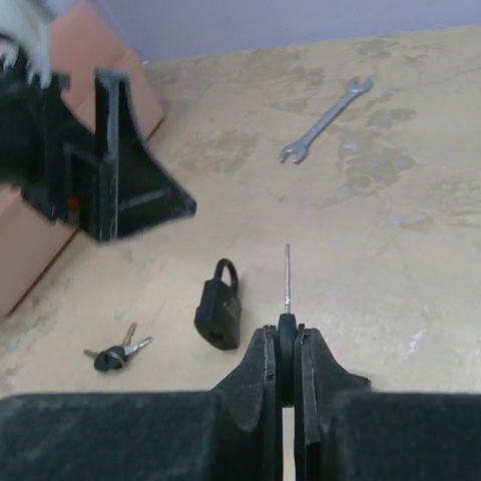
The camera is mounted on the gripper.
The black padlock seen at (218,310) length? Use a full sentence. Answer: The estimated length of the black padlock seen at (218,310) is 88 mm.
When you look at this photo, can you tell me which of the two, the wrench or the black padlock seen at (218,310), is positioned farther away from the camera that took it? Use a full sentence. Answer: As for the wrench and the black padlock seen at (218,310), the farther away is the wrench.
Could you tell me how far apart the black padlock seen at (218,310) and the wrench seen at (296,149) really are? Reply in plain English. Answer: Straight-line distance, the black padlock seen at (218,310) to the wrench seen at (296,149): 253 mm.
